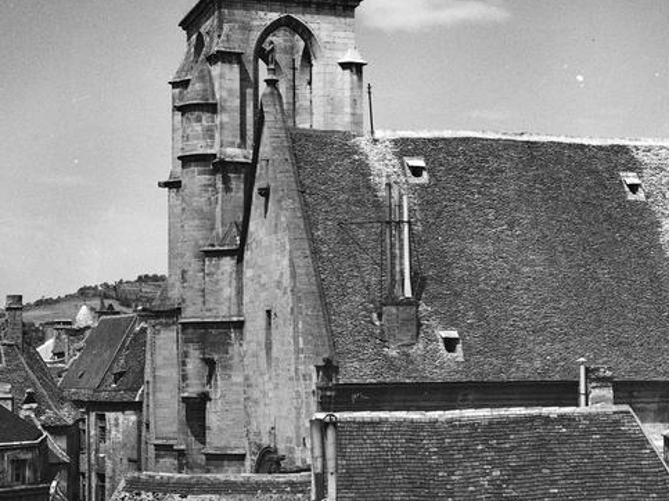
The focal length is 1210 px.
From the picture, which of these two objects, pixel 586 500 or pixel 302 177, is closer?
pixel 586 500

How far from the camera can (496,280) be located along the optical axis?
26.1 metres

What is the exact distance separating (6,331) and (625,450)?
4560cm

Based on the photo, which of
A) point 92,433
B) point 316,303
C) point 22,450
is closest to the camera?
point 316,303

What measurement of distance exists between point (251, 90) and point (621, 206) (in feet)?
34.4

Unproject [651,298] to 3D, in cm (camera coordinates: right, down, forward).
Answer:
(709, 107, 2690)

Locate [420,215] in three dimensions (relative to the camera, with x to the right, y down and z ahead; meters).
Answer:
(1.91, -0.79, 26.78)

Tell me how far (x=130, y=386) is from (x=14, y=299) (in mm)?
11931

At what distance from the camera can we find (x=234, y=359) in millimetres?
29707

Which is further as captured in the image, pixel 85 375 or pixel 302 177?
pixel 85 375

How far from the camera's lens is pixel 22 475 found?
35.9 m

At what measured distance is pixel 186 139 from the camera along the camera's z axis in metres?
31.9

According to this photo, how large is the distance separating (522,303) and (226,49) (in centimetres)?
1157

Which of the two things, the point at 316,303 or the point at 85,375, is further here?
the point at 85,375

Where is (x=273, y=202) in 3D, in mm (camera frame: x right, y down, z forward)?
(-1361, -1067, 26933)

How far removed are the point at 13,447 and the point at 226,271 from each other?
10251mm

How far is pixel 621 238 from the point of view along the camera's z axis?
2790cm

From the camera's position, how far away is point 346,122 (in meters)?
32.4

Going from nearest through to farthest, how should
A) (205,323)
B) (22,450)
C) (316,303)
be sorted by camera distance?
(316,303) → (205,323) → (22,450)

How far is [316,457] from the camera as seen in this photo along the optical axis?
18.0 metres

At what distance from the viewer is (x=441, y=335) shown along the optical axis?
24.7 meters

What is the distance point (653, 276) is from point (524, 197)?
343 cm

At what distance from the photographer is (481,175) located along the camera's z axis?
28131 millimetres
